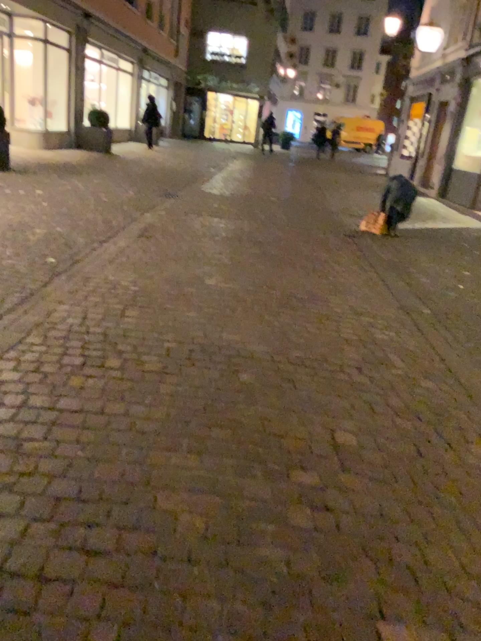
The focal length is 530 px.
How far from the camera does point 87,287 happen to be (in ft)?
12.9

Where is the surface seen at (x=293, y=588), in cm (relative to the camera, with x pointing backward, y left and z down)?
(-155, -16, 81)

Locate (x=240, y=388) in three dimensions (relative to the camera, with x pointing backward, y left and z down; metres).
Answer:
(-2.68, 0.00, 0.38)

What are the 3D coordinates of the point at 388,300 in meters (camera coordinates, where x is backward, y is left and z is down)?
(-4.69, -1.32, -0.12)

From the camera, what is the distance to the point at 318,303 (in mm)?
4266

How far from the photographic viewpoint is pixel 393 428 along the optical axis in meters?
2.54

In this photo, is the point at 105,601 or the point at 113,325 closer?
the point at 105,601

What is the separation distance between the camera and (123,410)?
2.34 m

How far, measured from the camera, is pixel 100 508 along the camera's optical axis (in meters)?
1.76

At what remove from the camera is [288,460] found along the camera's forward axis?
2.15 metres

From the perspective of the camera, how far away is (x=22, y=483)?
1855 mm

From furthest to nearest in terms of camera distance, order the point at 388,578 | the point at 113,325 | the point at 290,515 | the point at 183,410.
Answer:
the point at 113,325 > the point at 183,410 > the point at 290,515 > the point at 388,578

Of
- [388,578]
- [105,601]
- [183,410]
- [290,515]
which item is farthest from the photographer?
[183,410]

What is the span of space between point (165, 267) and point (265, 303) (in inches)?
41.9

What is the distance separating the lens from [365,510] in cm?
193

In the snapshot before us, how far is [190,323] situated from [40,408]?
132 cm

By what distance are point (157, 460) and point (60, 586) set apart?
24.6 inches

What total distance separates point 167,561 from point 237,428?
80cm

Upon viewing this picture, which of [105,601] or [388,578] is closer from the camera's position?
[105,601]

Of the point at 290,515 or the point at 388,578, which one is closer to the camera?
the point at 388,578

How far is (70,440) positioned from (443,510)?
58.0 inches

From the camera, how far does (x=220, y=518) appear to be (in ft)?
5.84

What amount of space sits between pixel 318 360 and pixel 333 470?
3.56 feet
